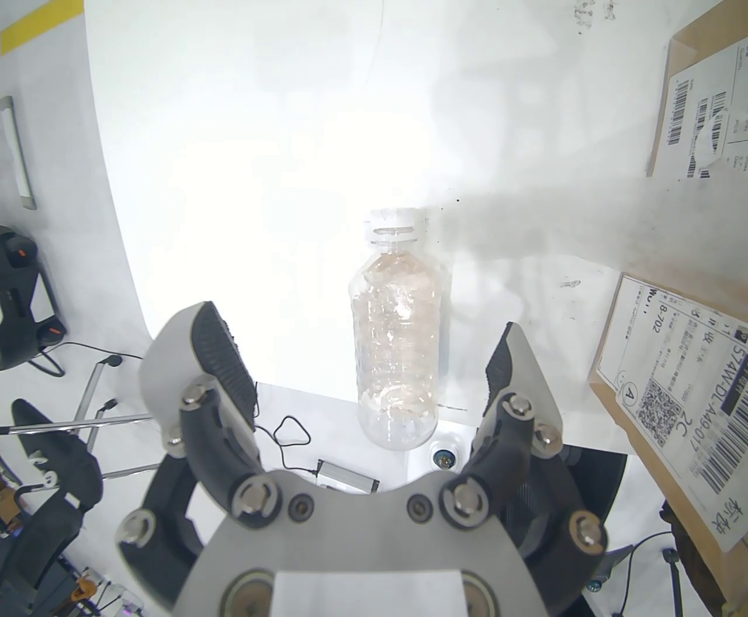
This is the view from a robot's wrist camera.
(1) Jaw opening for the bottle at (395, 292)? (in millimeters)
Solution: The bottle at (395, 292): about 62 millimeters.
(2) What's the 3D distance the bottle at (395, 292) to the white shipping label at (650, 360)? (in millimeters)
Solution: Estimated: 165 millimeters.
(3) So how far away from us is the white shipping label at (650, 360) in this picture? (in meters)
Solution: Somewhere near 0.162 meters.
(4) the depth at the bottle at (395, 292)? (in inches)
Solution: 7.5 inches or so.
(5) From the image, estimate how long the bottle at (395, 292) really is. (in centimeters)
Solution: around 18.9 centimeters
